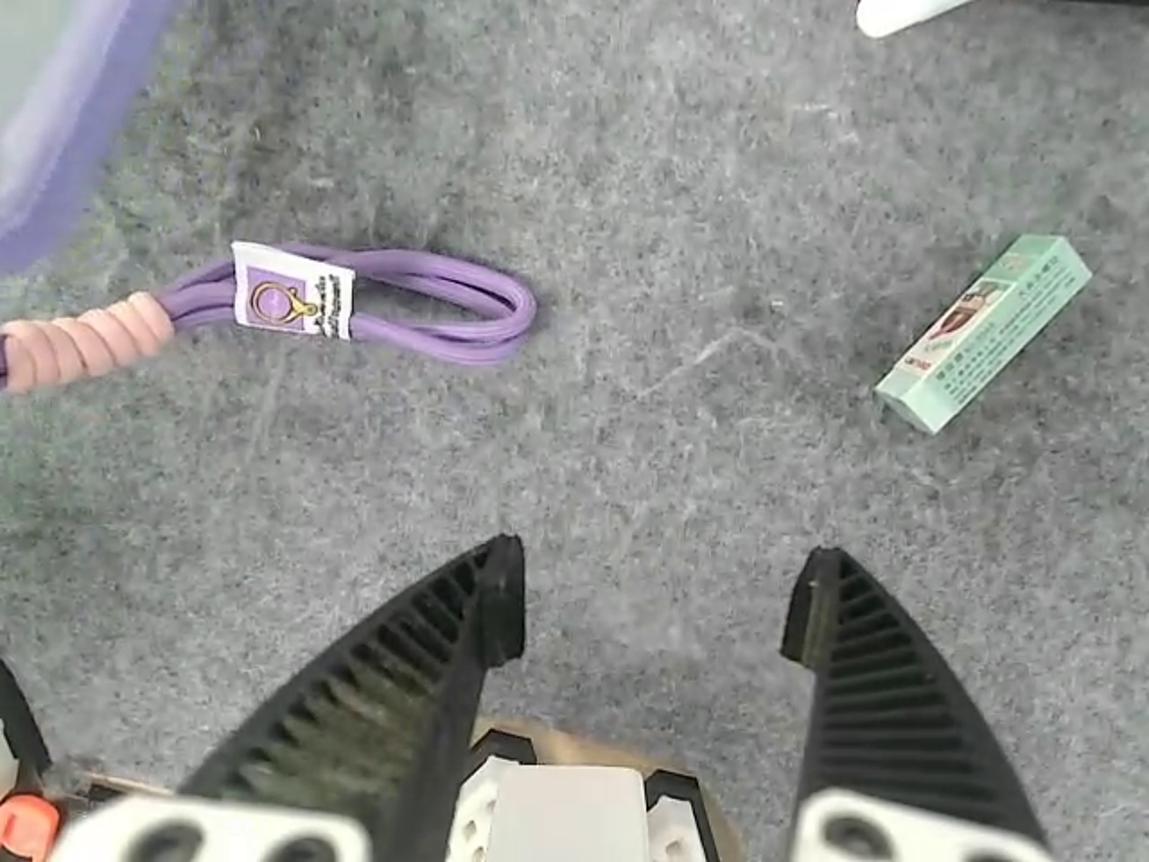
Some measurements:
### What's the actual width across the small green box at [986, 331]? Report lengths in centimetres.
2.2 cm wide.

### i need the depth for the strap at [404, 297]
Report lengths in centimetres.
The depth is 23.4 cm.

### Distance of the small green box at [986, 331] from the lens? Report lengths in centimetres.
21.7 cm, roughly.

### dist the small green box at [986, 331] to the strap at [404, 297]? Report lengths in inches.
I'd say 6.3 in.

